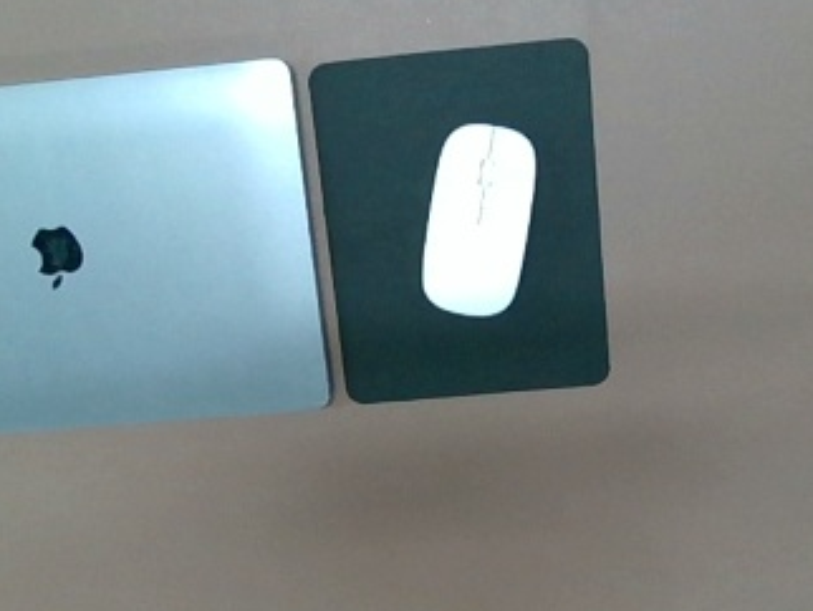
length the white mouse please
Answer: Looks like 11.1 centimetres.
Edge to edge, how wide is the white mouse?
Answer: I'd put it at 6.0 centimetres.
